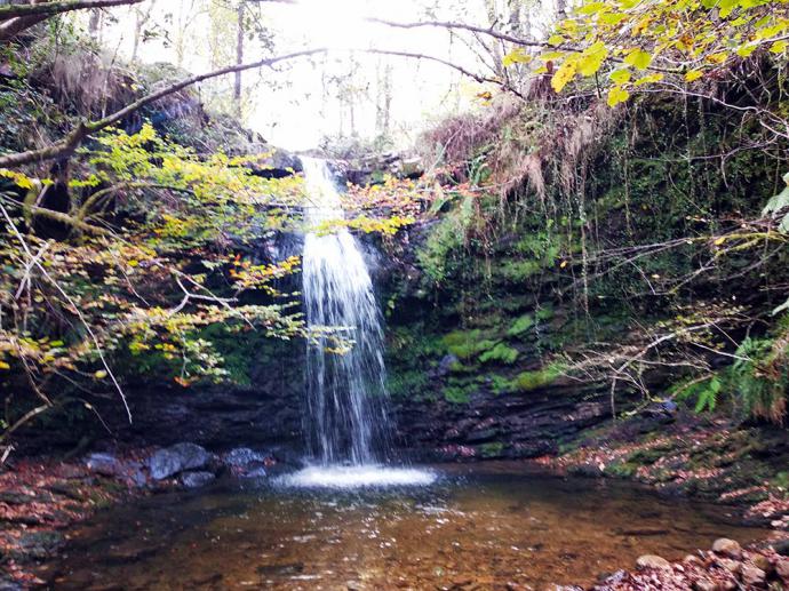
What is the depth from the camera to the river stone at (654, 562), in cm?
340.6
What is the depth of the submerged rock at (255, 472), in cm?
742.8
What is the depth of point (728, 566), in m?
3.20
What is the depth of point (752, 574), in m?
3.01
